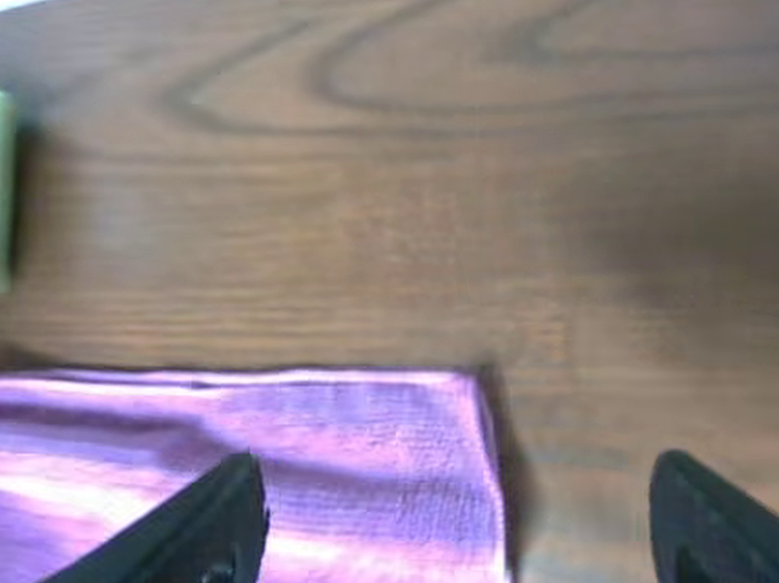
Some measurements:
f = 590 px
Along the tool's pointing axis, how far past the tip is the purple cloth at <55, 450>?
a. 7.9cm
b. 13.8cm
b
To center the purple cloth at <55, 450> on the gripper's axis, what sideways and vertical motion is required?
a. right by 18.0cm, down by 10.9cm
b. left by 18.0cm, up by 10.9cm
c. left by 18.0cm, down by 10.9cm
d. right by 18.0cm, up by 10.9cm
c
